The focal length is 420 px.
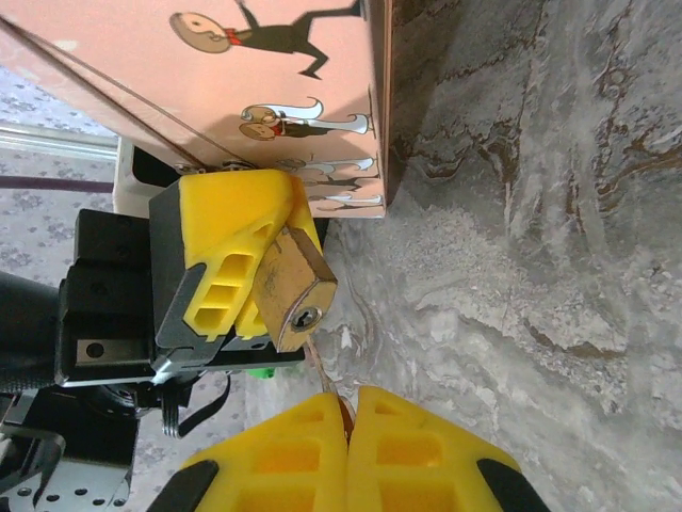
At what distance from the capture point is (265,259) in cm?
13.2

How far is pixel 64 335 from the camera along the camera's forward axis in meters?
0.15

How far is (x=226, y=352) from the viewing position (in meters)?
0.18

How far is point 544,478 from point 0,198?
3.155 feet

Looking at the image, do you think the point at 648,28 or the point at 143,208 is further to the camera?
the point at 143,208

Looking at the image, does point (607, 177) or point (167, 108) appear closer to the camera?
point (167, 108)

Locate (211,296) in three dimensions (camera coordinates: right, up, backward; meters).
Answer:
(-0.044, -0.013, -0.141)

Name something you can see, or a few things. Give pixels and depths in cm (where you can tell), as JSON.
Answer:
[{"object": "key", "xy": [321, 369]}, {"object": "padlock", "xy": [296, 286], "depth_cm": 11.7}, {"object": "pink tin", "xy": [268, 64], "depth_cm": 8.9}]

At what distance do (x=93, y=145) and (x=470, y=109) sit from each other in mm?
859

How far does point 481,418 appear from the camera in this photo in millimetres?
179

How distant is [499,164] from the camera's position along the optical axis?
179 millimetres

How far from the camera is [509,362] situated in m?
0.17

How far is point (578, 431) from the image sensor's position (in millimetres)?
135

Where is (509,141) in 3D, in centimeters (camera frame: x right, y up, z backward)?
(7.0, 4.8, -17.4)

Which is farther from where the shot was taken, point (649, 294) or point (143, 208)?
point (143, 208)

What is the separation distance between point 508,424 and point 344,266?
202mm

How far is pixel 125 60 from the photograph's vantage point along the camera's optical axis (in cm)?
8.4

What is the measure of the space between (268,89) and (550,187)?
110 millimetres
